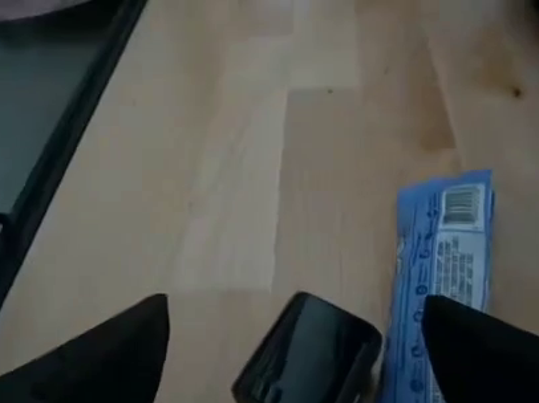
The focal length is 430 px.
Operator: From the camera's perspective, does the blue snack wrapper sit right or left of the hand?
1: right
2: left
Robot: 1: right
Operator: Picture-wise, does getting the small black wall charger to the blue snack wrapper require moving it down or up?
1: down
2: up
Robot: 2: up
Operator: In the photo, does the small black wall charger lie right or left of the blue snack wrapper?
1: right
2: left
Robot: 2: left
